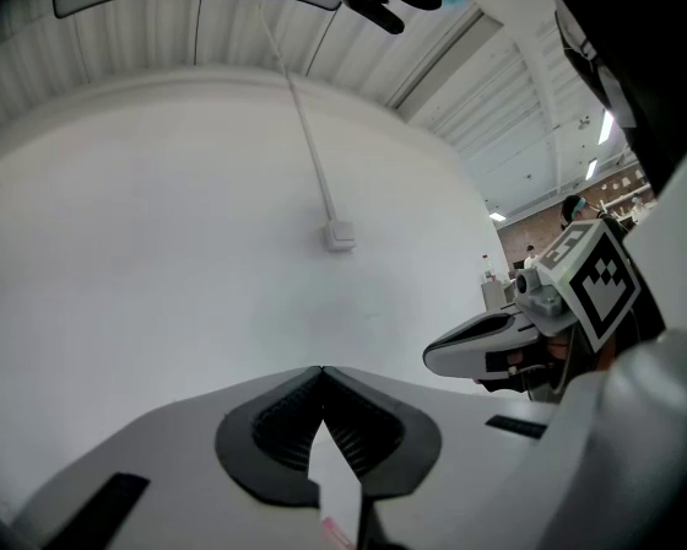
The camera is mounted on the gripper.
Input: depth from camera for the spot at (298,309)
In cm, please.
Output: Depth: 48.2 centimeters.
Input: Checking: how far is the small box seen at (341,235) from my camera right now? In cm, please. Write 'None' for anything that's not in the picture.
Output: Its depth is about 55.6 centimeters.
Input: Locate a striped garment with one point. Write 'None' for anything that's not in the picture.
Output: None
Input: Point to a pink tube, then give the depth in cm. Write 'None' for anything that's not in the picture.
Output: None
